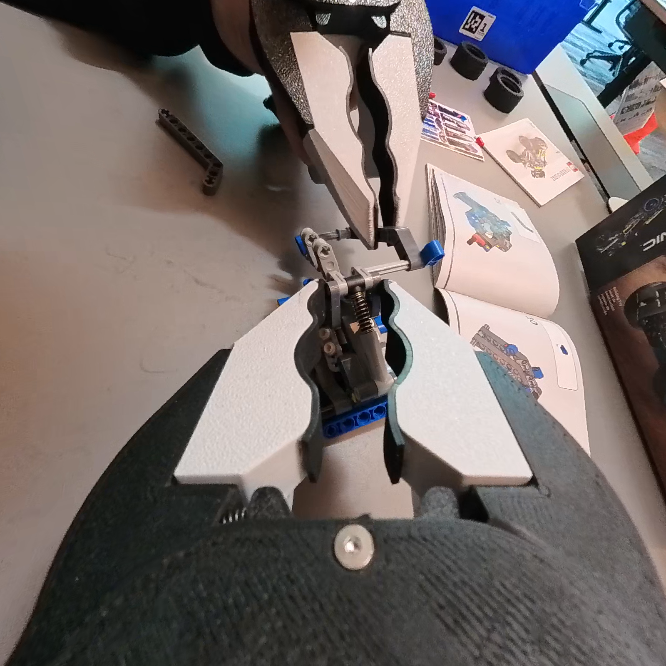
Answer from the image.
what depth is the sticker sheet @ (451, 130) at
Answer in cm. 33.3 centimeters
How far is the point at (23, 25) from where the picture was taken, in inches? 8.2 inches
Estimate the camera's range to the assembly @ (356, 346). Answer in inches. 5.8 inches
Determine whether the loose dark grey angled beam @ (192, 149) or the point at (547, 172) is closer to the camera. the loose dark grey angled beam @ (192, 149)
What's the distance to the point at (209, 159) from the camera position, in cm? 20.3 centimeters
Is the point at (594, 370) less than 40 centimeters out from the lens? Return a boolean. true
